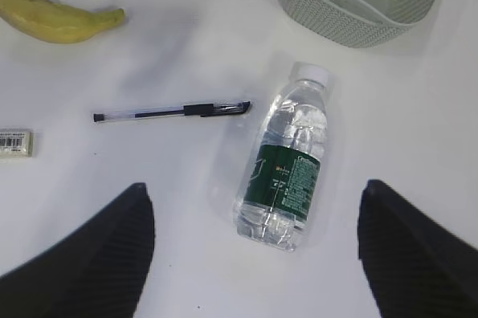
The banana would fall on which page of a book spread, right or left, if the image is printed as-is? Left.
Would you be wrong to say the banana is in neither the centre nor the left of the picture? Yes.
